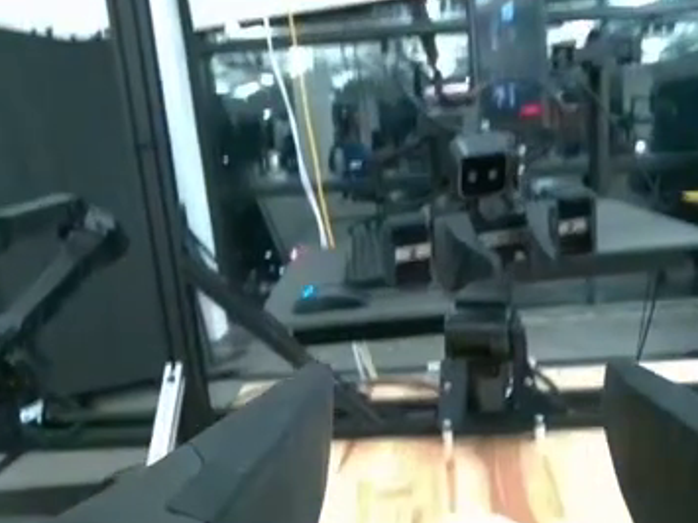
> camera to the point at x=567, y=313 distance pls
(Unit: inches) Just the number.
147.3
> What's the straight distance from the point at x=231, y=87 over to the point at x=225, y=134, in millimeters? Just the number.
272
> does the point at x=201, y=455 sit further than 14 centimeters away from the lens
No.
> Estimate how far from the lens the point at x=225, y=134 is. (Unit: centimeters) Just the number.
385.3
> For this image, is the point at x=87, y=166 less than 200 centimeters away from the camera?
No.
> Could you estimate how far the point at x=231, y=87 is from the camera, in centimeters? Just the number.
376.8
